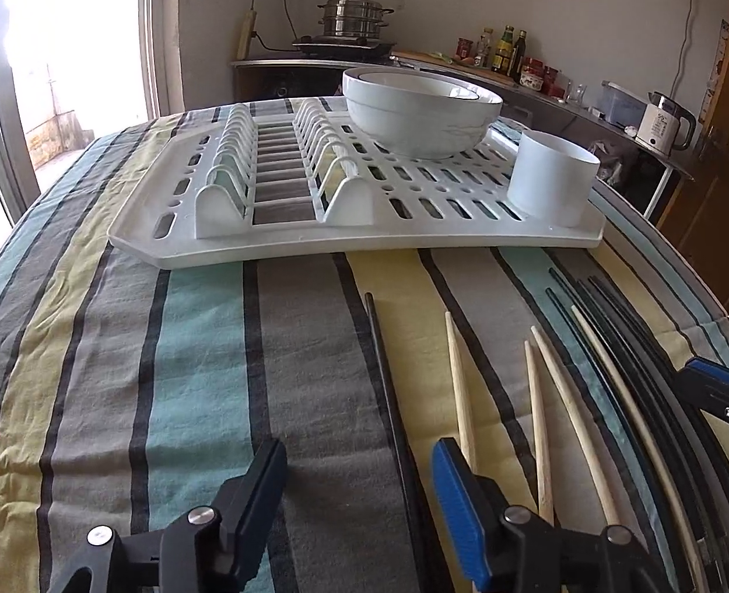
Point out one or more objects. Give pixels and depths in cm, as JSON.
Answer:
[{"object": "white drying rack", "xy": [307, 247], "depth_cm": 19.1}]

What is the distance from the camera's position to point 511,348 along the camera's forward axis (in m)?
0.172

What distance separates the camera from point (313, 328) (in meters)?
0.167

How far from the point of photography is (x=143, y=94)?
102.1cm

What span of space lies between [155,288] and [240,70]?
59.55 inches

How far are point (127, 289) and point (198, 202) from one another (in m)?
0.065

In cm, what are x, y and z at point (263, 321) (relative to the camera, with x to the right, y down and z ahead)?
(-4.8, 1.1, 16.7)

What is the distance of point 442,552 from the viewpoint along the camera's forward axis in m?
0.098

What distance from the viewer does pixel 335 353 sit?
0.157m

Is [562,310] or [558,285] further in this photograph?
[558,285]

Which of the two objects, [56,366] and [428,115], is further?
[428,115]

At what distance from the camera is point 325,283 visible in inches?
7.52

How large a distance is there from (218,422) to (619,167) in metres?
1.764

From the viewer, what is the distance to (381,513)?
0.353 ft

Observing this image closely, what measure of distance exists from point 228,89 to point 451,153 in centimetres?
136.6

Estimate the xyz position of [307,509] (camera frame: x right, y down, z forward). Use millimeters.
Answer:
(-20, 72, 106)

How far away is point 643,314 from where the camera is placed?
21.5 cm

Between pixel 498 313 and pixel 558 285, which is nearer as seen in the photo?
pixel 498 313
